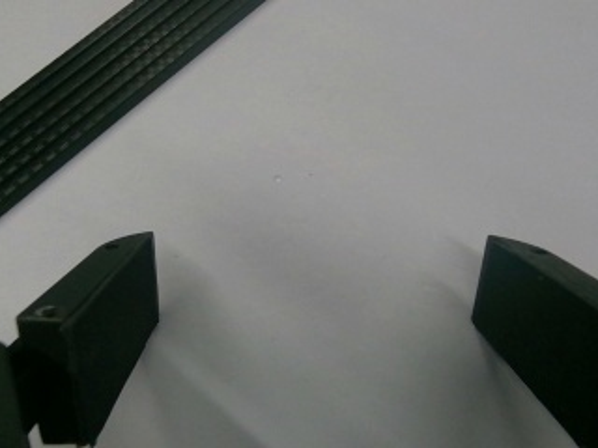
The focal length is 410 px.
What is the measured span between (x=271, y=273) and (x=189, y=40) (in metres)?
0.095

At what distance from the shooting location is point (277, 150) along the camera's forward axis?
12.9cm

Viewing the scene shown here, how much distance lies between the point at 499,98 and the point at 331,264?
0.089 metres

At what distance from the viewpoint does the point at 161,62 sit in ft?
0.460

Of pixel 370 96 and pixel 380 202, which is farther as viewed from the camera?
pixel 370 96

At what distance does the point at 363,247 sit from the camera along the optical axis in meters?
0.115

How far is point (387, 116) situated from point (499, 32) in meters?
0.067

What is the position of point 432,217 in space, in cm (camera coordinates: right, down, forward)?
(3.9, -0.2, 12.1)

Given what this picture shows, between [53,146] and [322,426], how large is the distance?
0.112m

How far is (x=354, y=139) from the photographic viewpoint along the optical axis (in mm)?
133

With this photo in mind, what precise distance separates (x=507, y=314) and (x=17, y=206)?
0.429 feet

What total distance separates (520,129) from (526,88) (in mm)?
20

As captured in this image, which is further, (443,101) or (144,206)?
(443,101)

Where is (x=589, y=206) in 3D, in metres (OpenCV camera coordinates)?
(0.087, -0.005, 0.126)

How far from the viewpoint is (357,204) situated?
4.79 inches

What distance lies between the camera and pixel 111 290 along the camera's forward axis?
0.068 meters

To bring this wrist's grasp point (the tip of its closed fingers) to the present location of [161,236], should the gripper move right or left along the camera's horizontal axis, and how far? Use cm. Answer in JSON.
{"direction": "left", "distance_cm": 4.1}

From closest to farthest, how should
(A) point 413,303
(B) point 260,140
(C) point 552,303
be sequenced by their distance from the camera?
(C) point 552,303 → (A) point 413,303 → (B) point 260,140

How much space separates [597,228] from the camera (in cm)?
12.2

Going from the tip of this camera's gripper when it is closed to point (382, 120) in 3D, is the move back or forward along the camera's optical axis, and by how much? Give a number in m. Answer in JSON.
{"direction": "forward", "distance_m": 0.025}

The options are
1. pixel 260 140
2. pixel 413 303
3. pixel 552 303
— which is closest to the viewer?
pixel 552 303

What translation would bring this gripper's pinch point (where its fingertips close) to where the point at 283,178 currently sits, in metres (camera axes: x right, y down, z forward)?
(-0.007, -0.020, 0.012)

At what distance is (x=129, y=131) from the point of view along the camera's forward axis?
0.428 ft

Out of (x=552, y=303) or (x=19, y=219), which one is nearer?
(x=552, y=303)

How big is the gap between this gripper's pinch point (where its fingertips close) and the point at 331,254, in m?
0.007

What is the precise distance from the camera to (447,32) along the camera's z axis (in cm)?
16.1

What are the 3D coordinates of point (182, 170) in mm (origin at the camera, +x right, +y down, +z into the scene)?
(-36, -17, 124)
